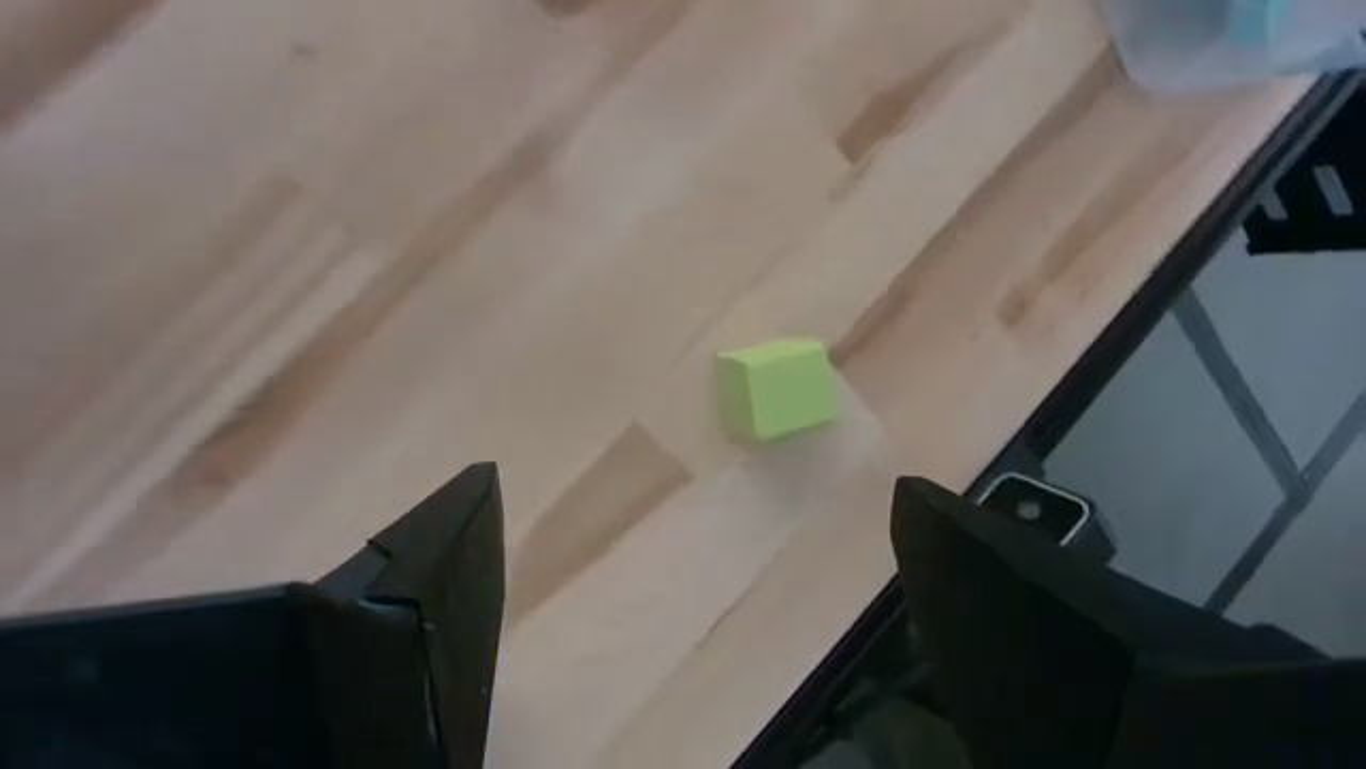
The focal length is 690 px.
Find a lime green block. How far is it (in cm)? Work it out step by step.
Position in the image: (775, 377)
Edge pixels: (720, 395), (832, 383)
Size in the image = √((832 − 720)² + (395 − 383)²) = 113 px
True size ≈ 4.0 cm
Depth = focal length × true size ÷ size in the image = 690 × 4.0 ÷ 113 = 24.4 cm
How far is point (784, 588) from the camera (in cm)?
27.9
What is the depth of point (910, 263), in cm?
27.7
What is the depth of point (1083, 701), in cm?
6.5
